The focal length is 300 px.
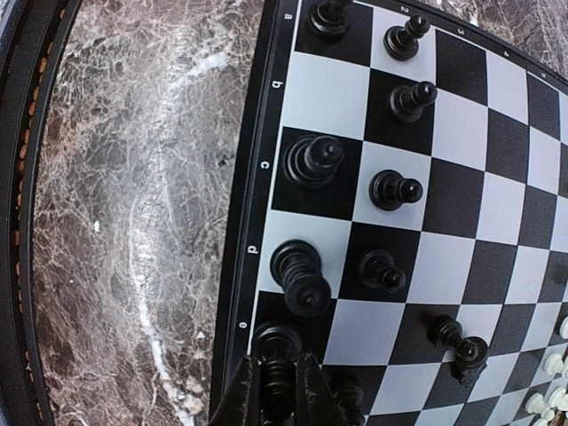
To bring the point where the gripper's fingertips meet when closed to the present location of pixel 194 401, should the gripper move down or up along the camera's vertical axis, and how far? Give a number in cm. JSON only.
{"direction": "down", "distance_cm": 4.7}

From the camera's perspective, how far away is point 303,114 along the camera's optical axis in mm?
110

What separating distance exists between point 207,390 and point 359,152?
134 mm

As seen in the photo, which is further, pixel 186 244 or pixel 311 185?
pixel 186 244

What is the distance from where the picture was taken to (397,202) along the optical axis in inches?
4.22

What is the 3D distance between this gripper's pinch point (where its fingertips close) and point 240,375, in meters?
0.026

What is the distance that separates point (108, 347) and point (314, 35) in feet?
0.576

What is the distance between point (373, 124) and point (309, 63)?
35 mm

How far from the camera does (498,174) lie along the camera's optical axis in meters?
0.117

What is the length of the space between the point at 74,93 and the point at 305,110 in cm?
11.2

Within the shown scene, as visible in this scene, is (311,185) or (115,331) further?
(115,331)

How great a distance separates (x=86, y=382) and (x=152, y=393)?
4.2 cm

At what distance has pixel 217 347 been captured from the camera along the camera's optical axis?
11.8 cm

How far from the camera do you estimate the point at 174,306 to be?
131 mm

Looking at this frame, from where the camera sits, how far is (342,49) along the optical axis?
0.109m

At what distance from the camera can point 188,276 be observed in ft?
0.427

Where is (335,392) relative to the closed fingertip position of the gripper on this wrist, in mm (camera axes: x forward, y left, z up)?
(22, -26, -26)

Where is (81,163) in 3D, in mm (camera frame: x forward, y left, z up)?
(123, 92, 24)

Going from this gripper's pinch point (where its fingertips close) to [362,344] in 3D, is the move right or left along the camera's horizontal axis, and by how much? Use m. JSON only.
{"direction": "right", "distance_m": 0.037}

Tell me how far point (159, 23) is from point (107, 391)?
0.642ft

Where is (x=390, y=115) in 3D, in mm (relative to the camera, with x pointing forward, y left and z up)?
(111, -46, 39)

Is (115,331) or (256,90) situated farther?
(115,331)

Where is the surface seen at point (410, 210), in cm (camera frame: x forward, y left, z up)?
(11.6, -5.5, 0.1)

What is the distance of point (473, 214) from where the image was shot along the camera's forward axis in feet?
0.387

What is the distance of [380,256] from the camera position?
11.1 cm
